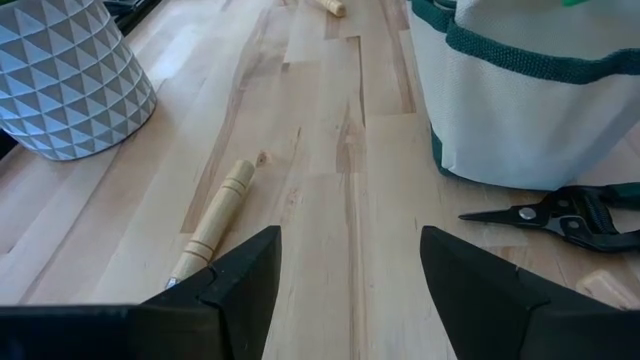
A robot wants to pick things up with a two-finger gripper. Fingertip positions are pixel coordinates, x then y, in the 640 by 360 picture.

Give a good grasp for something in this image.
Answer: [[199, 213], [252, 219]]

